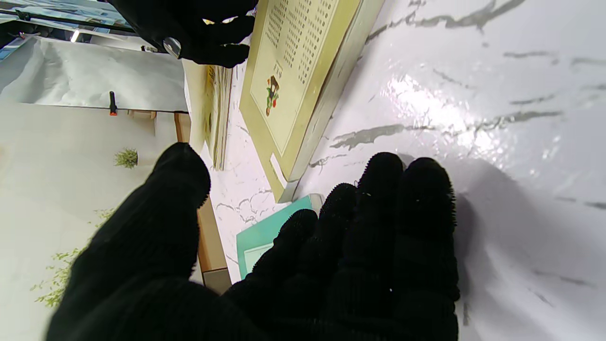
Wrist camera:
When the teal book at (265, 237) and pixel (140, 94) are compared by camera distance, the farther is pixel (140, 94).
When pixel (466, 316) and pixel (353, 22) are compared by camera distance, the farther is pixel (353, 22).
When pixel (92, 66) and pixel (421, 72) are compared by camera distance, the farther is pixel (92, 66).
